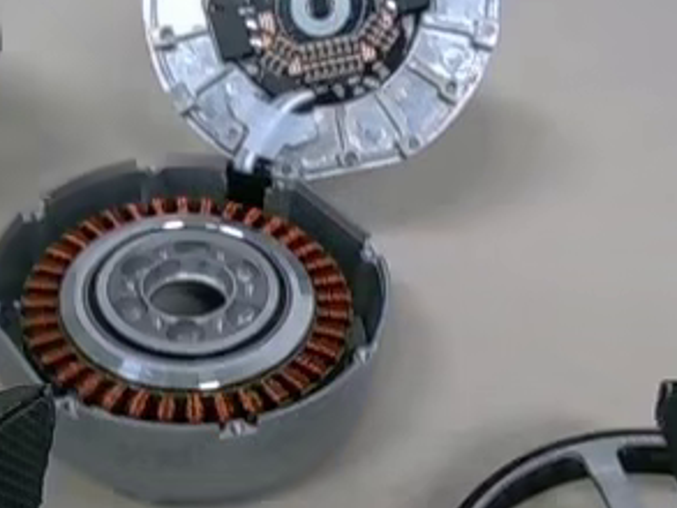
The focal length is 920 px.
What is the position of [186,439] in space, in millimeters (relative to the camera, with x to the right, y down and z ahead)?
(-30, 37, 179)

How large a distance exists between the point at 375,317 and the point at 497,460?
4.3 cm

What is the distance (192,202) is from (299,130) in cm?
3.4

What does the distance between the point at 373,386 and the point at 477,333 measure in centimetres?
3.3

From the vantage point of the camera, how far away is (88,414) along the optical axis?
0.178 m

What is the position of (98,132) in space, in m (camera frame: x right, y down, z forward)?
(-0.077, -0.039, 0.292)

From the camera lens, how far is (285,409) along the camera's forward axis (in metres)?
0.183

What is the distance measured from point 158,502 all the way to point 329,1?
0.450ft

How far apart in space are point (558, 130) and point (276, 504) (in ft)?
0.557

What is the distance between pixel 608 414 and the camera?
0.222 m

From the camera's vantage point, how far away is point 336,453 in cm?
20.8

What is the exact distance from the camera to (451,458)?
0.688 feet

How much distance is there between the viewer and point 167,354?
19.8 cm

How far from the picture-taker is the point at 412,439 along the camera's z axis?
213 mm

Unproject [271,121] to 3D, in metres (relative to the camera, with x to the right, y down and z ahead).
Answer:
(-0.018, -0.034, 0.243)

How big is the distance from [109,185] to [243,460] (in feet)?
0.280

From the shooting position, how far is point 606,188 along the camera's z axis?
11.35 inches

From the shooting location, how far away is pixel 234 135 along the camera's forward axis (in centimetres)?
24.3
